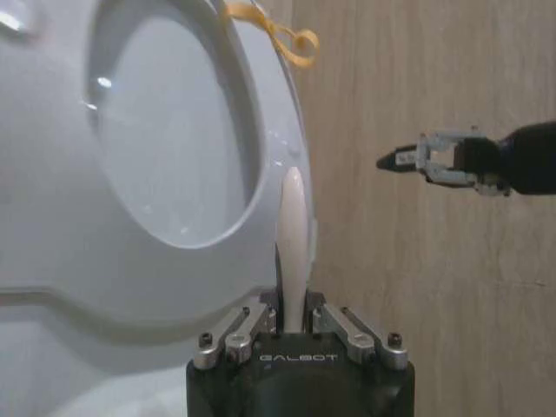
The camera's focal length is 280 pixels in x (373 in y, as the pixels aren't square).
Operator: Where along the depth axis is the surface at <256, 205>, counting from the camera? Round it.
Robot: Looks like 35 centimeters.
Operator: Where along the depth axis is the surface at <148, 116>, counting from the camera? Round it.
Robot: Looks like 36 centimeters.
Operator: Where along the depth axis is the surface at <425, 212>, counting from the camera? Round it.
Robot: Looks like 59 centimeters.
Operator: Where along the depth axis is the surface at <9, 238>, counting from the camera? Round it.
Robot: Looks like 21 centimeters.
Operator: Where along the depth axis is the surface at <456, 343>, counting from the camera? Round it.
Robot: Looks like 53 centimeters.
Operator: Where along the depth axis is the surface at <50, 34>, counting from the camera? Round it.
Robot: Looks like 23 centimeters.
